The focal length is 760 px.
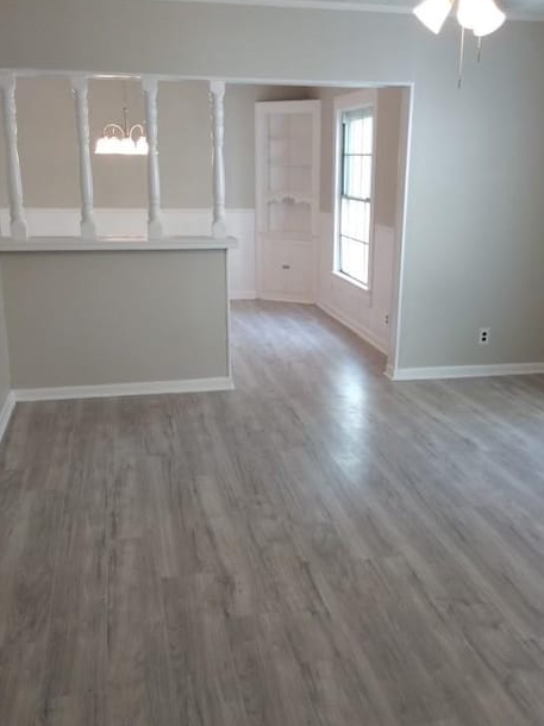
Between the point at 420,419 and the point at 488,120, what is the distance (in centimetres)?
223

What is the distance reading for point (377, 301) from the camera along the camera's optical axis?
22.1 ft

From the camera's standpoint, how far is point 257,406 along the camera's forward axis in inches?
201

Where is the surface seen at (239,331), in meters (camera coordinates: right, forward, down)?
(-0.30, 7.31, -0.30)

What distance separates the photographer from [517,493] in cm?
382

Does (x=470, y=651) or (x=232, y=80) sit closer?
(x=470, y=651)

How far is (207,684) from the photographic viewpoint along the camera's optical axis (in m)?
2.38

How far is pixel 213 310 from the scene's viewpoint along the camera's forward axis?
17.7ft

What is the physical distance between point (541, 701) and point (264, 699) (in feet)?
2.80

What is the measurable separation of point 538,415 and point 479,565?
2165 mm

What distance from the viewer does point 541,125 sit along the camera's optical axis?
5540 millimetres

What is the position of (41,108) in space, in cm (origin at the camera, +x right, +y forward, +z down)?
(-229, 782, -252)

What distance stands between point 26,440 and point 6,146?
1.91 m

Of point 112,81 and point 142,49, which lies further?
point 112,81

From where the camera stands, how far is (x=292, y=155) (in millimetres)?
8514

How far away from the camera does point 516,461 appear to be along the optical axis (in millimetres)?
4240

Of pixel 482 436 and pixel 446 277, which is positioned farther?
pixel 446 277

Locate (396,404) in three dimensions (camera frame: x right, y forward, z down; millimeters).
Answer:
(857, 5201, 282)

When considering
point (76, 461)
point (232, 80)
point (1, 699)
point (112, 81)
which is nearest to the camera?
point (1, 699)

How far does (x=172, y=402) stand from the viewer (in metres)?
5.21

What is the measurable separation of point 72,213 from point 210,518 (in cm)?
540

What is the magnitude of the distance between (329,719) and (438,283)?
3.96m

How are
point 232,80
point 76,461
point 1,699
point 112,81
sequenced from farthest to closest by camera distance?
point 112,81, point 232,80, point 76,461, point 1,699
